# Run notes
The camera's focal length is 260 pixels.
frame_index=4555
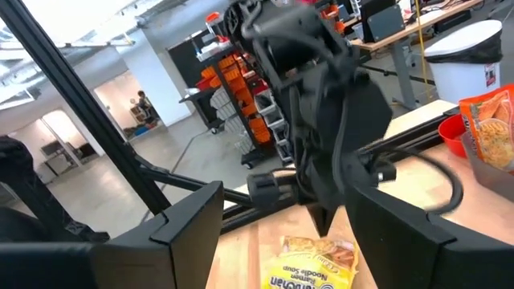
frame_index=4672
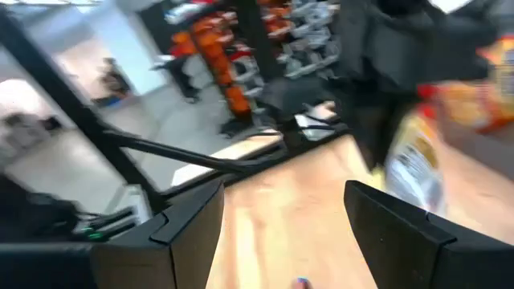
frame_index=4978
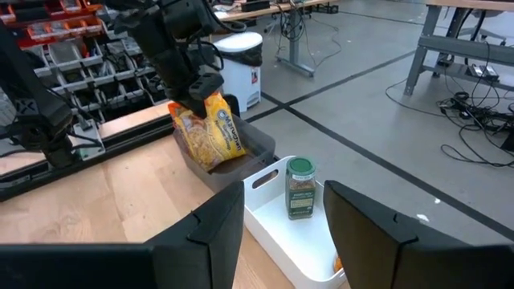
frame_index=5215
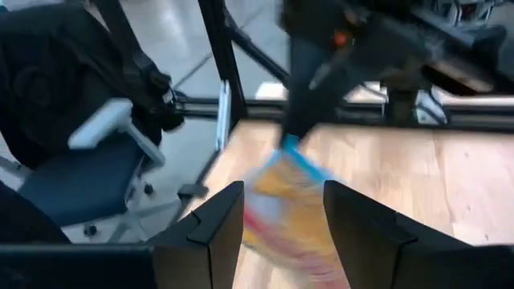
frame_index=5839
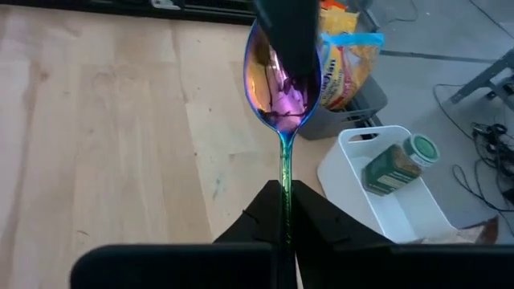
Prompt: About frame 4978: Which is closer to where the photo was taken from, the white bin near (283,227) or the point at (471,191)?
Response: The white bin near (283,227).

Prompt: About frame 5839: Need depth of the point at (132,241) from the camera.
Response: 0.28 m.

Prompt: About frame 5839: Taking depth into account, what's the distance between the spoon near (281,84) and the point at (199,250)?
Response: 0.08 m.

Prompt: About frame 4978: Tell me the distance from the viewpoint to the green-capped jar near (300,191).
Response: 0.40 m.

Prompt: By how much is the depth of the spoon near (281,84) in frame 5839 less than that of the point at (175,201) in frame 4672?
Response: 0.52 m.

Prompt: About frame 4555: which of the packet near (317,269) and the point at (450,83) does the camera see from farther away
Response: The point at (450,83).

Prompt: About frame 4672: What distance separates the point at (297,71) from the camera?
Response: 2.13 m.

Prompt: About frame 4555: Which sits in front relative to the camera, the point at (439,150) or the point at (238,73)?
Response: The point at (439,150).

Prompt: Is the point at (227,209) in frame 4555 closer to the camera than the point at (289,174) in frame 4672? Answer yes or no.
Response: No.

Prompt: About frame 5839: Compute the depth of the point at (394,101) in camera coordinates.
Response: 2.11 m.

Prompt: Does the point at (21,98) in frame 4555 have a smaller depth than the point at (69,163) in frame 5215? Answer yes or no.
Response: No.

